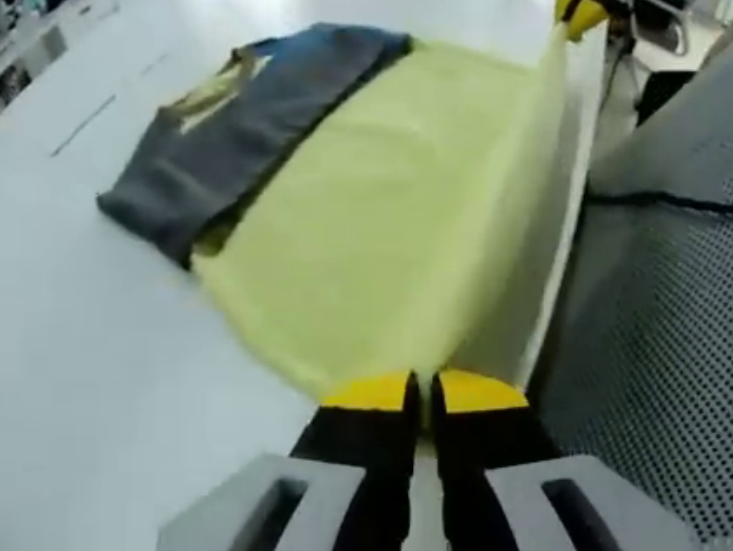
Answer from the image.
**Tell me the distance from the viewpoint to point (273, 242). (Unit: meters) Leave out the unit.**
0.234

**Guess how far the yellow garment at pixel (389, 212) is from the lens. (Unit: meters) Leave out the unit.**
0.235

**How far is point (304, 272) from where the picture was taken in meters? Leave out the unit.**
0.221

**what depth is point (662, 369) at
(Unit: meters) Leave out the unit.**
0.124

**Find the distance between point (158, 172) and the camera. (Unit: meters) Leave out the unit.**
0.278

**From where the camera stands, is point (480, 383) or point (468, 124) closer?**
point (480, 383)

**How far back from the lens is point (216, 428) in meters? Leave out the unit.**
0.183

